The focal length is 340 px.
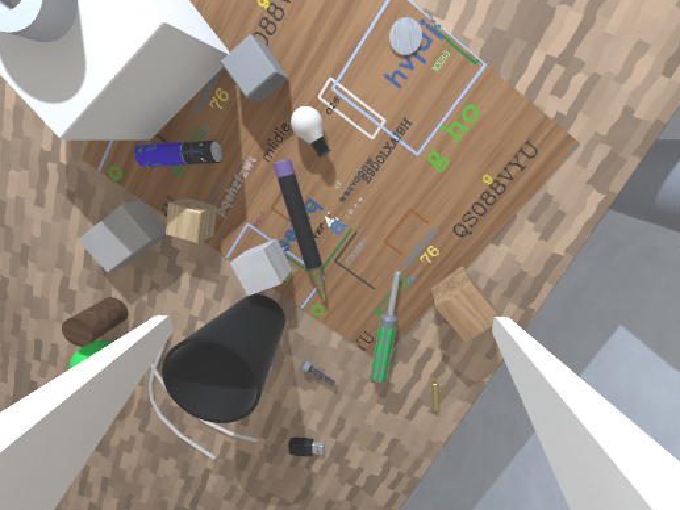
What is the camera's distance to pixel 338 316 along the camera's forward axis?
326mm

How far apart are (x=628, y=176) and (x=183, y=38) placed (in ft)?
1.086

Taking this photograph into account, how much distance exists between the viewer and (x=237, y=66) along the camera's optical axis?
241 millimetres

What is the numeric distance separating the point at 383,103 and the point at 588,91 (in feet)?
0.499

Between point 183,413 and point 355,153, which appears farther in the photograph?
point 183,413

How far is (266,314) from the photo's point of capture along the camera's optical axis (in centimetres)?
30.2

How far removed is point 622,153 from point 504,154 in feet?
0.293

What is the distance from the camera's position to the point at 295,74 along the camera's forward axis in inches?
10.35

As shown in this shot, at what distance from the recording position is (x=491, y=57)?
0.779 feet

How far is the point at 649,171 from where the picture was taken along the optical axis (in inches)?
12.23

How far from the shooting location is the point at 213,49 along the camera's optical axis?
241 mm

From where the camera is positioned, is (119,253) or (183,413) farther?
(183,413)

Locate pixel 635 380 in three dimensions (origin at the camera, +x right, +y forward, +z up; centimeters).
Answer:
(42.0, 45.1, -17.8)

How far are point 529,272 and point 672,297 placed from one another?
0.348 metres

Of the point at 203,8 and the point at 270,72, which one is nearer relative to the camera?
the point at 270,72

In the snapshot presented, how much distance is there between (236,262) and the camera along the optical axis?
288 mm

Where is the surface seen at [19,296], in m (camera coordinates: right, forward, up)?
(-0.328, 0.379, -0.042)
